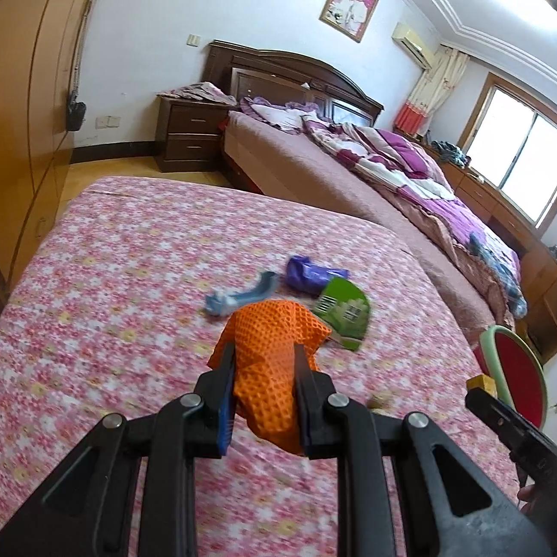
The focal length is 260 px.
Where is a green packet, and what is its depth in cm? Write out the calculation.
Location: (341, 306)
Edge pixels: (320, 295), (366, 328)
Apparent span = sqrt((366 - 320)^2 + (328 - 295)^2) = 57 px
Actual span ≈ 5.5 cm
Depth = focal length * actual span / apparent span = 260 * 5.5 / 57 = 25.1 cm
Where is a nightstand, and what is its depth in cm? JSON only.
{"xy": [189, 134], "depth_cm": 146.8}
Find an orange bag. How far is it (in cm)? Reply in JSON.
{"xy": [265, 331], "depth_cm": 10.8}
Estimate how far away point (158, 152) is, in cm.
159.7
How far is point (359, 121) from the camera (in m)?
2.40
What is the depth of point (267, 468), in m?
0.14
